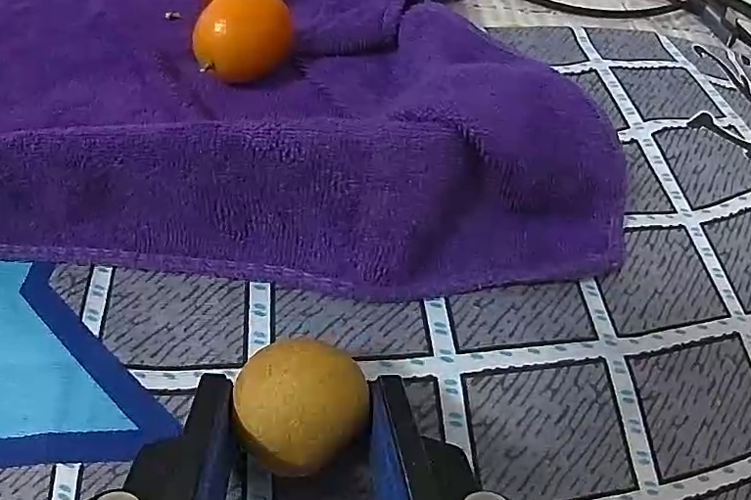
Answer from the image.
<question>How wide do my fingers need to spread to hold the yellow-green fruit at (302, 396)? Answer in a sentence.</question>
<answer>I'd say 26 mm.</answer>
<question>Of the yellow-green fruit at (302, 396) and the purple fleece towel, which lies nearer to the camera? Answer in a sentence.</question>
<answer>The yellow-green fruit is nearer.</answer>
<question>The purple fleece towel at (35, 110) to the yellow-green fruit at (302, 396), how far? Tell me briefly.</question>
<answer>Straight line: 151 mm.</answer>
